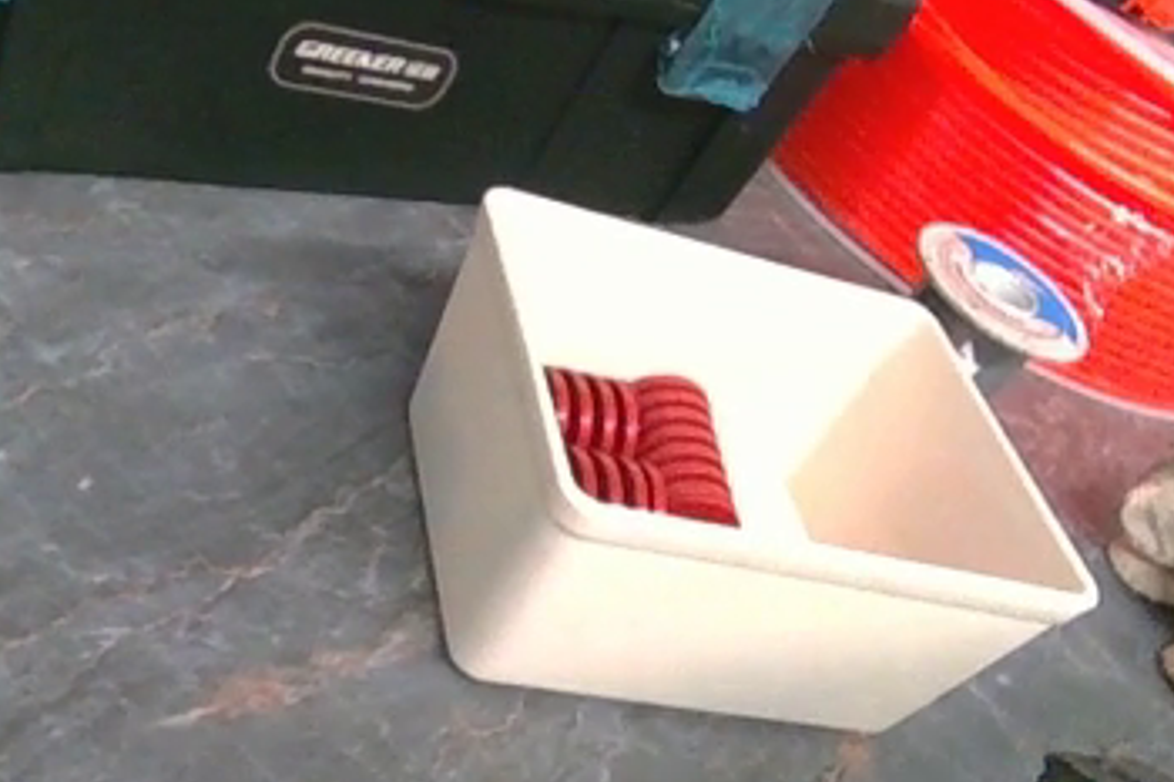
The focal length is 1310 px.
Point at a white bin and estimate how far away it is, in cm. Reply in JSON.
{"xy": [696, 602], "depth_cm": 29.3}
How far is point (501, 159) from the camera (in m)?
0.47
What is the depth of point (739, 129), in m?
0.48
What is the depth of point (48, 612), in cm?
28.9
